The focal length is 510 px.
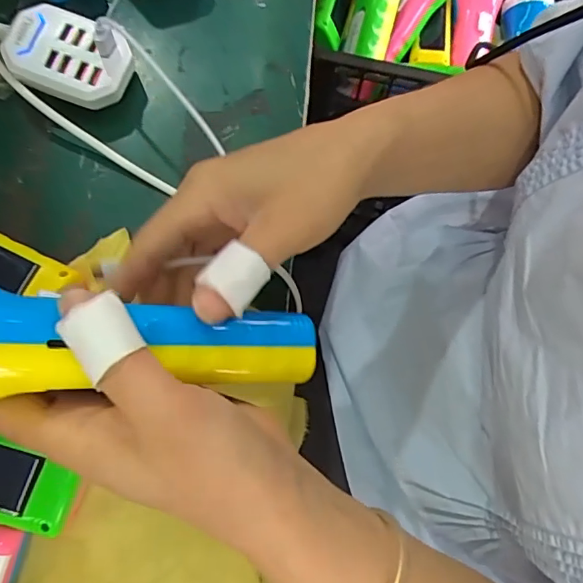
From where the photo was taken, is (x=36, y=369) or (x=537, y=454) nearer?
(x=36, y=369)

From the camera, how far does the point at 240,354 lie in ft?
0.69

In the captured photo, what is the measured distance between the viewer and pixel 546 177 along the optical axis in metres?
0.26

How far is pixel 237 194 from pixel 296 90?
0.17m

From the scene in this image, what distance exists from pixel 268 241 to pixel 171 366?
64 mm

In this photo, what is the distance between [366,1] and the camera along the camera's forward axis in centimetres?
50.5

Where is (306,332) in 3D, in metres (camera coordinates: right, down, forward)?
(0.007, 0.019, 0.231)

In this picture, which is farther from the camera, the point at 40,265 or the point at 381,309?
the point at 381,309

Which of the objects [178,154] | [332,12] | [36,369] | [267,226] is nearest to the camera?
[36,369]

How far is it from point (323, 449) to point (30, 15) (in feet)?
1.21

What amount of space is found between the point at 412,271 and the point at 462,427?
0.417ft

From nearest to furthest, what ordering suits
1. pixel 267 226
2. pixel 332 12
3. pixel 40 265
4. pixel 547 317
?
1. pixel 267 226
2. pixel 547 317
3. pixel 40 265
4. pixel 332 12

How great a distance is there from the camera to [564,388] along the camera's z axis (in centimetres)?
22.8

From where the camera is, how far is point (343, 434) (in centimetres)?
39.9

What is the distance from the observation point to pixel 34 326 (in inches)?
6.94

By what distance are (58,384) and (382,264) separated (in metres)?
0.29

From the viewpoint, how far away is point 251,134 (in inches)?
13.42

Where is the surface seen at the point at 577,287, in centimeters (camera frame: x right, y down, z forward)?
(12.1, -0.2, 21.4)

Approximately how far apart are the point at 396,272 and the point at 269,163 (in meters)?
0.22

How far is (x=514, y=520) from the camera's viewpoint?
27.3 centimetres

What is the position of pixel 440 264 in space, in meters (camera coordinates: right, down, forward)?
(0.121, -0.022, 0.409)

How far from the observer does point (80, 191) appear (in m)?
0.32

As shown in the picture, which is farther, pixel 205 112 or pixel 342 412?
pixel 342 412
